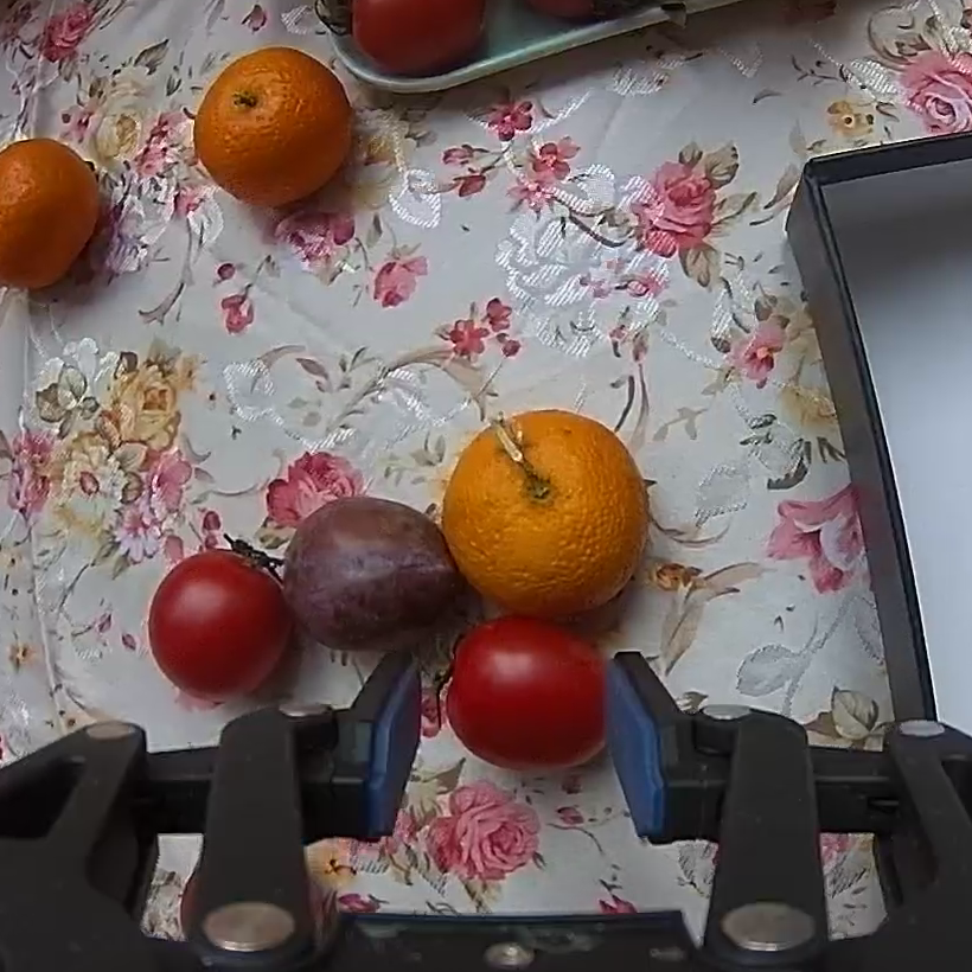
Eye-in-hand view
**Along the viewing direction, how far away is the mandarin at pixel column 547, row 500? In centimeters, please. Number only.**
16.9

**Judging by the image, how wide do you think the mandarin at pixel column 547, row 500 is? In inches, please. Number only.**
1.6

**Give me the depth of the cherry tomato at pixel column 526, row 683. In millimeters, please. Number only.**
174

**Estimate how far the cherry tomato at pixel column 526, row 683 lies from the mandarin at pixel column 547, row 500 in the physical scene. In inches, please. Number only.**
1.5

